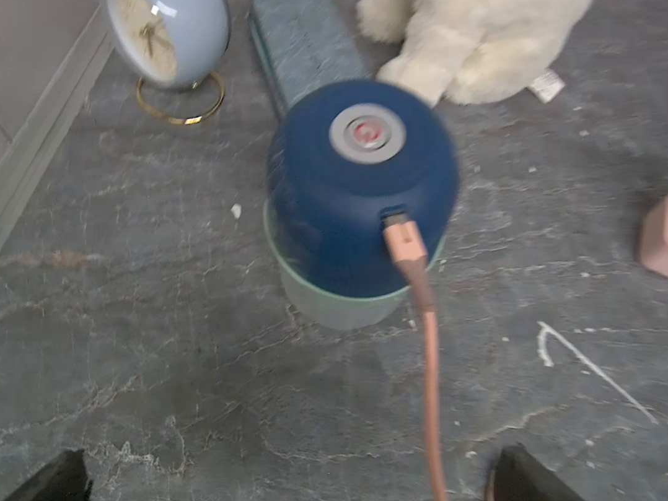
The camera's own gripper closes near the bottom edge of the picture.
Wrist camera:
What left/right and up/down correction puts the navy grinder @ column 362, row 177 dead ahead of the jaws (centimetres)? Leave out the unit. Count right and up as positive.
Answer: (+2.8, +3.8)
How far is the navy grinder @ column 362, row 177 in front of your fingers, counting only the direction they point (centimetres)? Leave out the unit.
Answer: 8.8
